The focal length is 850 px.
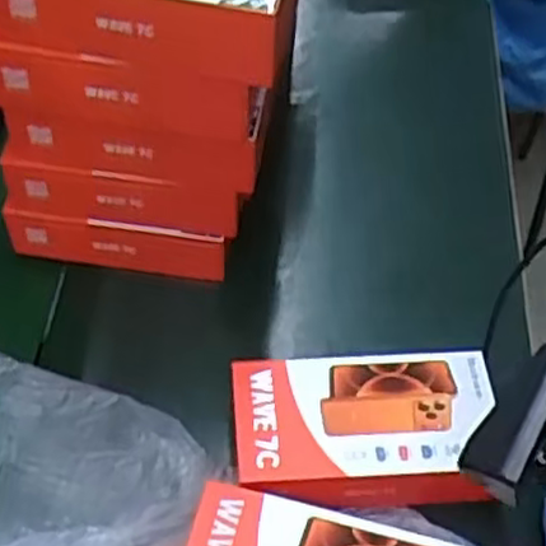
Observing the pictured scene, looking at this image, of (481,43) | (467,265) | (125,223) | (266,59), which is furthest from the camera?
(481,43)

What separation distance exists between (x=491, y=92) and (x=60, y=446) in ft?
2.523

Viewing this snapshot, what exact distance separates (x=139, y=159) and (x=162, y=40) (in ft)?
0.403

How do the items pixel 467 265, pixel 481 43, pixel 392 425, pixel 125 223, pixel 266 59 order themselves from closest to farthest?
pixel 266 59 < pixel 392 425 < pixel 125 223 < pixel 467 265 < pixel 481 43

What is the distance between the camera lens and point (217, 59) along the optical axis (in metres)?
0.534

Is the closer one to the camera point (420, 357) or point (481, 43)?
point (420, 357)

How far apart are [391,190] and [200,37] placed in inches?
21.51

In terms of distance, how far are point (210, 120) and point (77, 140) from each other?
4.26 inches

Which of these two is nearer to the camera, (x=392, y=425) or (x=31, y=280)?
(x=392, y=425)

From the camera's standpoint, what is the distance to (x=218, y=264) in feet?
2.335

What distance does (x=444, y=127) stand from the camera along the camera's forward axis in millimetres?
1133

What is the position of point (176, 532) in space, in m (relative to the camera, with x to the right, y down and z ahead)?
(-0.065, 0.175, 0.570)

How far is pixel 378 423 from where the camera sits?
0.584 m

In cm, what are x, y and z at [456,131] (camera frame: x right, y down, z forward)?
(24.1, -18.6, 112.9)

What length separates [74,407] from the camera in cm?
58.2

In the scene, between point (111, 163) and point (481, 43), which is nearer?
point (111, 163)

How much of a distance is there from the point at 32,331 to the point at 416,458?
34.9 cm

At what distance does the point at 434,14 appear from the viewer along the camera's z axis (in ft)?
3.332

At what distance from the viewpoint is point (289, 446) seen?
22.44 inches

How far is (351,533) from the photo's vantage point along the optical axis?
534 mm

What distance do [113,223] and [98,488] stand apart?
221 mm

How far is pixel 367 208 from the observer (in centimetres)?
98.4

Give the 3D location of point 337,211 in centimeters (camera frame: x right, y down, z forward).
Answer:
(7.3, -6.9, 96.2)
